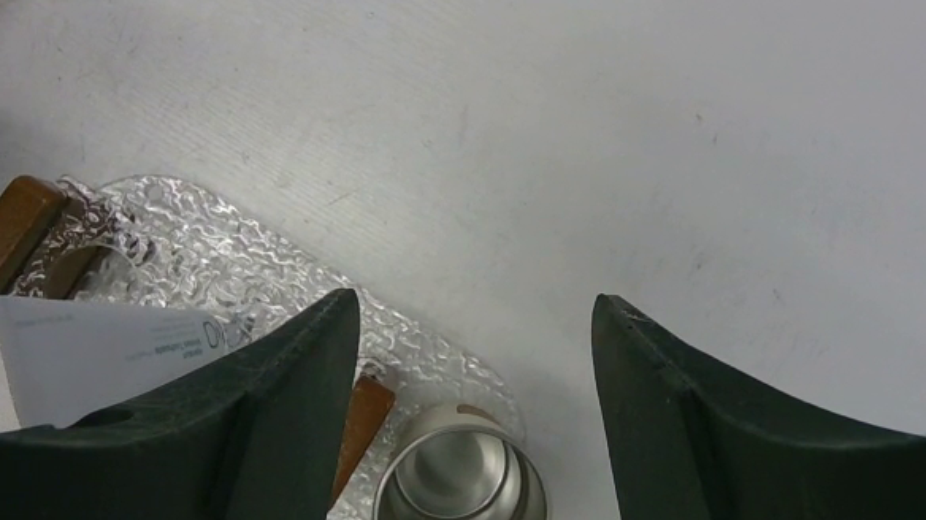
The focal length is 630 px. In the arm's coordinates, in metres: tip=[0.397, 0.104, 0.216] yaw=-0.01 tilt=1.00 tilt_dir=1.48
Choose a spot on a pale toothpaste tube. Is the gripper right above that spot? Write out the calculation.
Pale toothpaste tube: pixel (78, 359)
Where the gripper would land: (430, 306)
Gap right in the image ≈ -0.111 m
Gap up in the image ≈ -0.015 m
Image right, in the arm's axes = (cos(yaw), sin(yaw)) = (cos(-0.01), sin(-0.01)) = (1.000, -0.010)
Image up, in the arm's axes = (-sin(yaw), cos(yaw)) = (0.010, 1.000)
Move = gap right · image right + gap up · image up = -0.111 · (1.000, -0.010) + (-0.015) · (0.010, 1.000) = (-0.111, -0.014) m
New position = tip + move = (0.397, 0.104) + (-0.111, -0.014) = (0.286, 0.090) m
Length of the move = √((-0.111)² + (-0.014)²) = 0.112 m
Lined up (within 0.02 m)? 0.112 ≥ 0.02, so no
